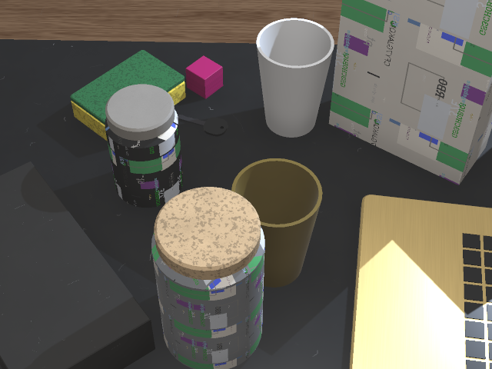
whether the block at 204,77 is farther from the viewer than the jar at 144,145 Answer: yes
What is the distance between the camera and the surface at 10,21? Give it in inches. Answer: 91.2 inches
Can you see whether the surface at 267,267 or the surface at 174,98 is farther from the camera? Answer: the surface at 174,98
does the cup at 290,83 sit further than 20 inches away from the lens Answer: yes
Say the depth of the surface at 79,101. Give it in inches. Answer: 33.9 inches
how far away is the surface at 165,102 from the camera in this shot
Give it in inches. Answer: 29.4 inches
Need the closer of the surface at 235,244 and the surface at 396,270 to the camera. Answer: the surface at 235,244
